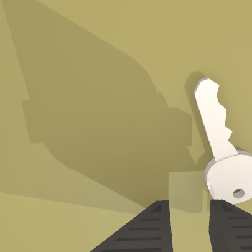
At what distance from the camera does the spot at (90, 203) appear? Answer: 10.5cm.
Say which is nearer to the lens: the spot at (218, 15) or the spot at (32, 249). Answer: The spot at (218, 15).
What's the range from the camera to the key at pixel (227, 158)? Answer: 9.1cm.
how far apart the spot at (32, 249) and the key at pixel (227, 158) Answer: 8.0cm.
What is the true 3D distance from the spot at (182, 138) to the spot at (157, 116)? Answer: 1.1cm.
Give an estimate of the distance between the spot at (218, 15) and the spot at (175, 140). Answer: 3.9cm.
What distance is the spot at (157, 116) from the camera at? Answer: 9.2cm.
